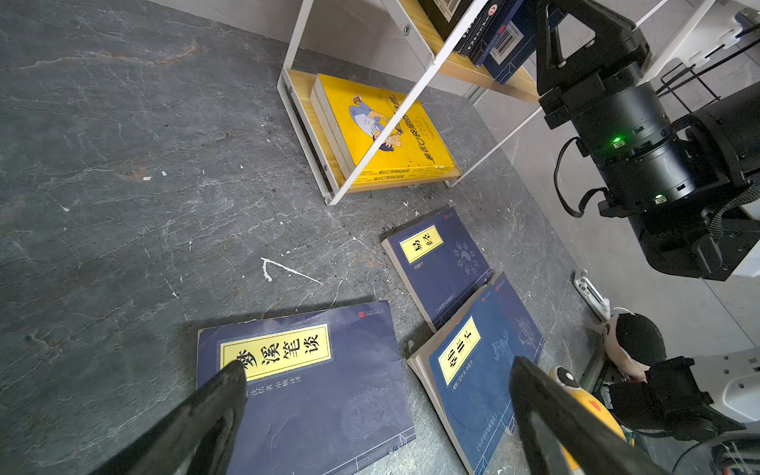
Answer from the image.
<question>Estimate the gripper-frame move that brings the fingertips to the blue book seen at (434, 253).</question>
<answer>Right by 87 millimetres, down by 129 millimetres and forward by 282 millimetres</answer>
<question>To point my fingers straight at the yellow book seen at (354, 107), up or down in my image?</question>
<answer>Up</answer>
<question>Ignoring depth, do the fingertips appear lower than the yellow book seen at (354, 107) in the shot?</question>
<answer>Yes</answer>
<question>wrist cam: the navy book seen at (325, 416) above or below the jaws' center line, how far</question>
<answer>Down by 149 millimetres</answer>
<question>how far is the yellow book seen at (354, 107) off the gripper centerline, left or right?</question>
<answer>Left by 30 millimetres</answer>
